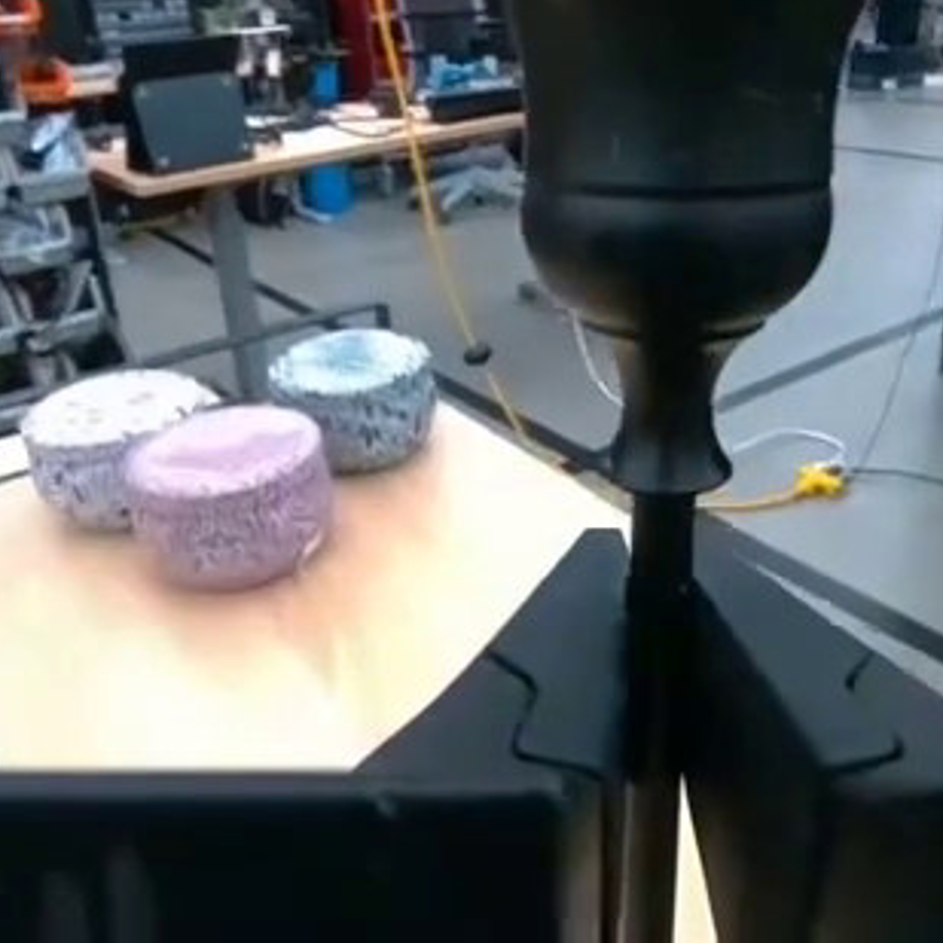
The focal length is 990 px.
Where the round patterned tin seen at <105, 410> currently is, that's where the purple patterned holder seen at <227, 480> should go; what's the move in the camera's left/right, up/down and forward/back directions? In inches, please. Roughly is fine. Use signs: + is right and up and forward. -2, 1, 2
So the gripper opens to 1.1 inches. Is the purple patterned holder seen at <227, 480> too wide for it? yes
